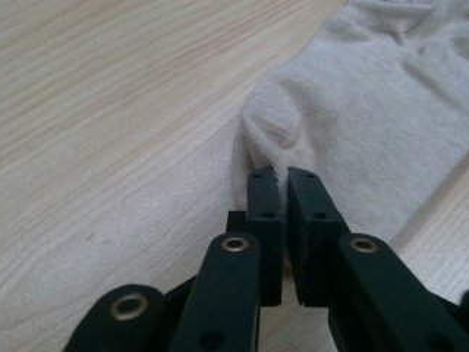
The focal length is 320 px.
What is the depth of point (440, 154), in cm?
13.0
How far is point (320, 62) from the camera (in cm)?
15.3
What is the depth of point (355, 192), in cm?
12.0
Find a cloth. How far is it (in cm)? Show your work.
Pixel: (371, 113)
Endpoints: (309, 44), (454, 168)
Span in the image = sqrt((454 - 309)^2 + (168 - 44)^2) = 191 px
Real span ≈ 9.0 cm
Distance from the camera = focal length * real span / span in the image = 320 * 9.0 / 191 = 15.1 cm
